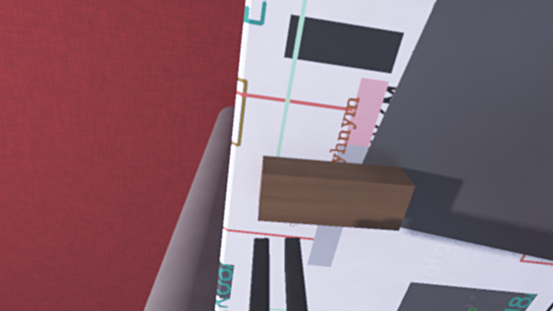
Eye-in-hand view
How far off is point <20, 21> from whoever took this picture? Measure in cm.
~81 centimeters
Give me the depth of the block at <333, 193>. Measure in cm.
~14 centimeters
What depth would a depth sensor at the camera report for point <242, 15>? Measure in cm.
~82 centimeters
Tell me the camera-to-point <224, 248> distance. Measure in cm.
~17 centimeters
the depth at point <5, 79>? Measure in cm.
~88 centimeters
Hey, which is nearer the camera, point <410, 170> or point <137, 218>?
point <410, 170>
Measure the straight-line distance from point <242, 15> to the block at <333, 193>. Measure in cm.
~78 centimeters
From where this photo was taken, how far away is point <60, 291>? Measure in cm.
~126 centimeters
